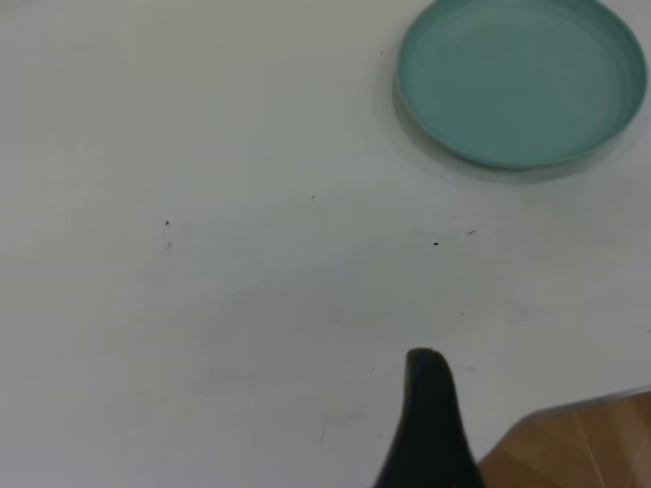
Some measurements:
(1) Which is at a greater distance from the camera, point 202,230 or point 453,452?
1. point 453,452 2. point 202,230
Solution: 2
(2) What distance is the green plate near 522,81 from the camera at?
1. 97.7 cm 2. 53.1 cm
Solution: 2
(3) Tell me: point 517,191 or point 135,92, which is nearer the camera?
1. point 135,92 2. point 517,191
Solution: 2
